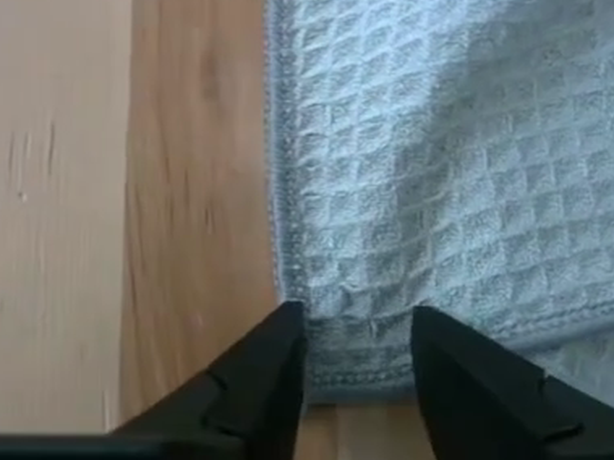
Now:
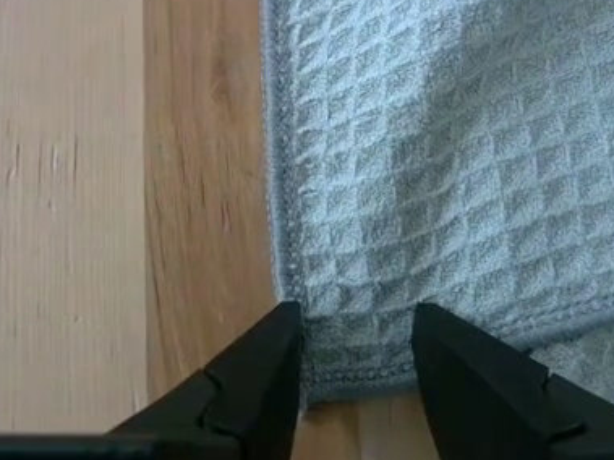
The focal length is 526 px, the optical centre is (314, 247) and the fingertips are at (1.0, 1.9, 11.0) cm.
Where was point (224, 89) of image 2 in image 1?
[213, 89]
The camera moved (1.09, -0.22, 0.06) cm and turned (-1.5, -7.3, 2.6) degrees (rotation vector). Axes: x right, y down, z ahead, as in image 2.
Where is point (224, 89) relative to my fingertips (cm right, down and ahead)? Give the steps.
In image 1: (213, 89)
Lens distortion: small
Without the rotation = (213, 89) rotated by (1.5, 7.3, -2.6) degrees = (273, 80)
Parallax in x = 273 − 224 = 49 px
Pixels from centre = 273 − 314 = -41 px
Depth = (focal length × move right − pixels from centre × move ahead) ÷ parallax = (526 × 1.09 − (-41) × 0.06) ÷ 49 = (573.34 − (-2.46)) ÷ 49 = 575.8 ÷ 49 = 11.8 cm
Right of the camera = (x − centre x) × depth ÷ focal length = (224 − 314) × 11.8 ÷ 526 = -2.0 cm
Down from the camera = (y − centre y) × depth ÷ focal length = (89 − 247) × 11.8 ÷ 526 = -3.5 cm
From the fingertips = (right, down, depth) − fingertips = (-2.0, -3.5, 11.8) − (1.0, 1.9, 11.0) = (-3.0, -5.4, 0.8) cm
Is that point where the fingertips would close? no
